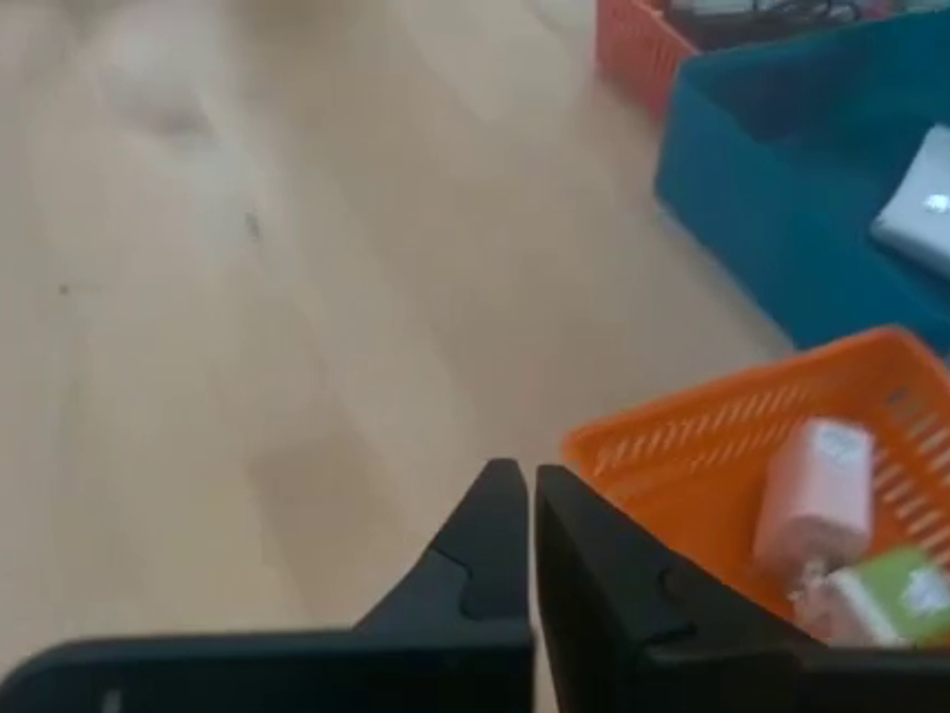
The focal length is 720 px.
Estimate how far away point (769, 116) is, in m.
0.41
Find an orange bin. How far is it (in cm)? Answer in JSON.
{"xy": [674, 457], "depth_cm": 26.1}
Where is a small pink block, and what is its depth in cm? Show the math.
Position in the image: (816, 517)
Edge pixels: (812, 419), (812, 561)
Span in pixels = 561 - 419 = 142 px
Physical span ≈ 5.1 cm
Distance = focal length * physical span / span in pixels = 720 * 5.1 / 142 = 25.9 cm
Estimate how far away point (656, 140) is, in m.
0.43
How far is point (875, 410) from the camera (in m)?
0.28
